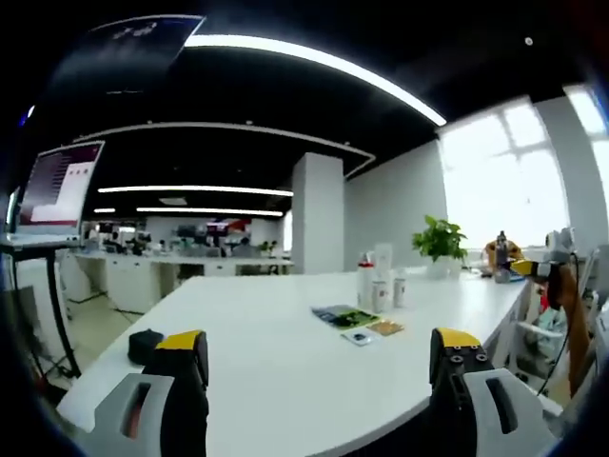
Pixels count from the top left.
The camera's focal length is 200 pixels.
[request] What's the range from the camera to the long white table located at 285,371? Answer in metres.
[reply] 0.23
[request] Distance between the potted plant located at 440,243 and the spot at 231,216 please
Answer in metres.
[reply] 5.37
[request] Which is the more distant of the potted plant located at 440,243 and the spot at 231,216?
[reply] spot at 231,216
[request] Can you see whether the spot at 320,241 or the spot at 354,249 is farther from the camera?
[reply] spot at 354,249
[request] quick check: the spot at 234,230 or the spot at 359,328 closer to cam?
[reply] spot at 359,328
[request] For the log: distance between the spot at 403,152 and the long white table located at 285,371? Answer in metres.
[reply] 3.57
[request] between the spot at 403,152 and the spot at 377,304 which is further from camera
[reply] spot at 403,152
